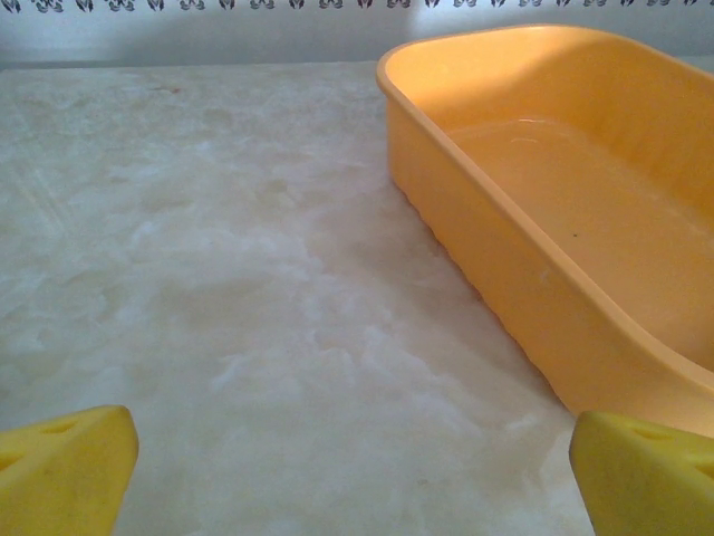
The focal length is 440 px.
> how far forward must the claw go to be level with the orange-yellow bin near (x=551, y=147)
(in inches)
8.7 in
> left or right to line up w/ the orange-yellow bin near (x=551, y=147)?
right
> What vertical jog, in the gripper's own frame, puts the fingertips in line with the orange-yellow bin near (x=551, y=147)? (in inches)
up: 0.8 in
